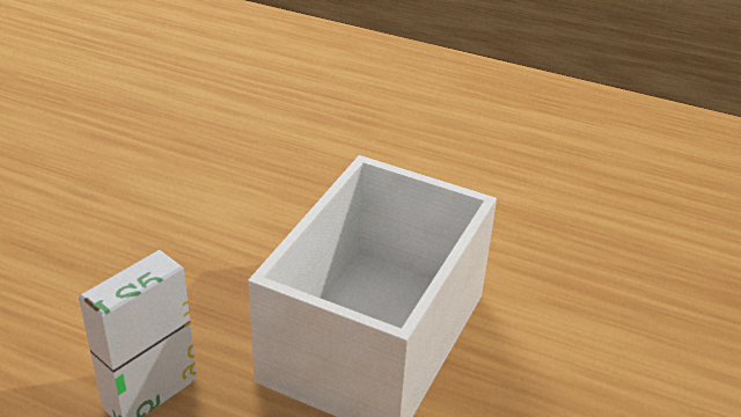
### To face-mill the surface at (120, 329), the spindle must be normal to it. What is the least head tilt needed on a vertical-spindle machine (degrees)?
90

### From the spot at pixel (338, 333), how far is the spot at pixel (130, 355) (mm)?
65

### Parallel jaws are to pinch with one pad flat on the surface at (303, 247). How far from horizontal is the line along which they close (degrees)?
0

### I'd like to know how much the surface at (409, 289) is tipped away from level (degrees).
0

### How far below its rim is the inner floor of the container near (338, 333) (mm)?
45

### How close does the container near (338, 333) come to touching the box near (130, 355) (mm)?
20

